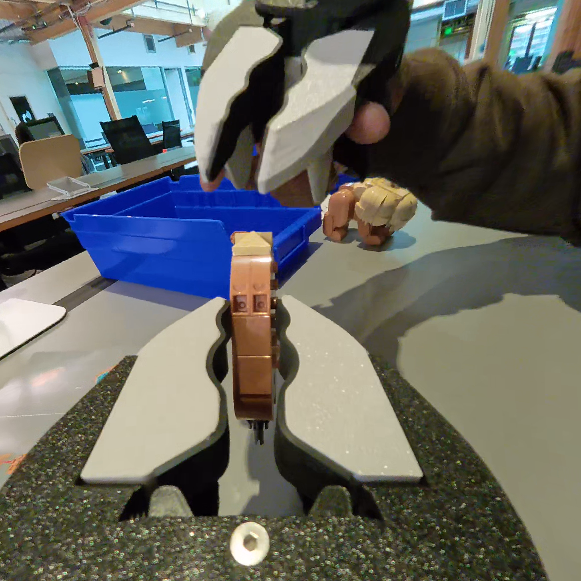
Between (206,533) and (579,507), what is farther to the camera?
(579,507)

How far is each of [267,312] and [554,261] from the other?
15.48 inches

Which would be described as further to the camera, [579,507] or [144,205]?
[144,205]

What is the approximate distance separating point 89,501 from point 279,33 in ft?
0.69

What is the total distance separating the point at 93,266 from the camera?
0.52 m

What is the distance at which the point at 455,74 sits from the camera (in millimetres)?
256

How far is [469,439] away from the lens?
0.20m

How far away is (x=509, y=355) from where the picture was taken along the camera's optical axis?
267 mm

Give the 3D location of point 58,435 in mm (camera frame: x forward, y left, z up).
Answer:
(62, 51, -32)

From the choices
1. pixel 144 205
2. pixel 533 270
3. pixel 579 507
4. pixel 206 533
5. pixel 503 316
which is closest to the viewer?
pixel 206 533

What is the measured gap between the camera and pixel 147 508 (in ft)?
0.19

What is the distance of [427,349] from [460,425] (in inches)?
3.00

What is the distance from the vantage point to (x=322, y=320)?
11.2 centimetres

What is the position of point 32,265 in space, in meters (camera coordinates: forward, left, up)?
(1.788, 1.557, 0.147)

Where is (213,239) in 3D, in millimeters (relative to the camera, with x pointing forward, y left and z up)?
(318, 78, 48)

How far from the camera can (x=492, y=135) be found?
273 millimetres

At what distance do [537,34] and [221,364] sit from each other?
6823mm

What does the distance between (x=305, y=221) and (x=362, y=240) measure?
10.4 centimetres

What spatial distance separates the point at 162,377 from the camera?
0.08 m

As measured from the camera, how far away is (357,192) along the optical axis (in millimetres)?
470

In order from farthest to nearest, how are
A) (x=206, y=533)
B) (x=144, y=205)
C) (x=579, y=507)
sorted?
(x=144, y=205)
(x=579, y=507)
(x=206, y=533)

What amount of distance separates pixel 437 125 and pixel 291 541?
27.4cm
